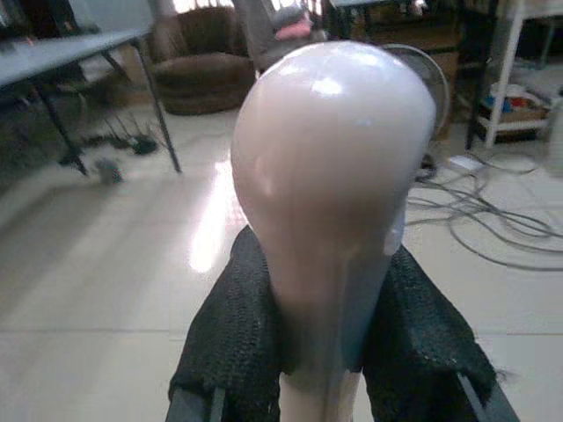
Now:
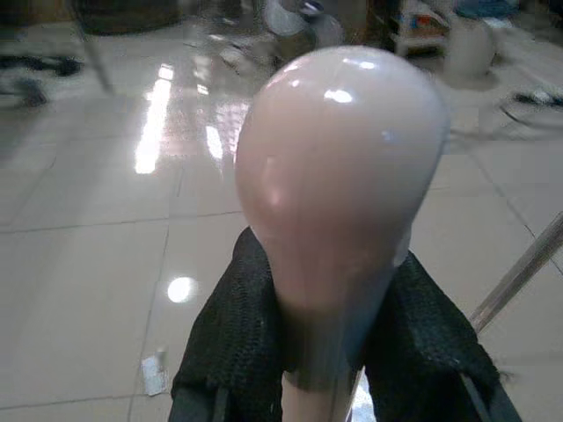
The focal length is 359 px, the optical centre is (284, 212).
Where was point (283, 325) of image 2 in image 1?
on the gripper
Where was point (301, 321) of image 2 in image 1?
on the gripper
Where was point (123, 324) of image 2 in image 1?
out of view
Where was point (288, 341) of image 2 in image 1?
on the gripper
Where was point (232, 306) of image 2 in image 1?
on the gripper
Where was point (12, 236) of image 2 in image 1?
[58, 337]
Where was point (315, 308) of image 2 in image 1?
on the gripper
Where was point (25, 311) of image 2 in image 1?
out of view
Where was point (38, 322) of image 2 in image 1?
out of view
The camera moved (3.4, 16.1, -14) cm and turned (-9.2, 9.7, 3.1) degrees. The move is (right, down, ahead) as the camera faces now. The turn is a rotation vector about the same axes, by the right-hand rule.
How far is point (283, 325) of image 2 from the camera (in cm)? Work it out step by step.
In image 1: it moves with the camera, so can't triangulate
Depth: about 6.6 cm
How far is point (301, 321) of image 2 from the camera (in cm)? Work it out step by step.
In image 1: it moves with the camera, so can't triangulate
Depth: about 6.3 cm
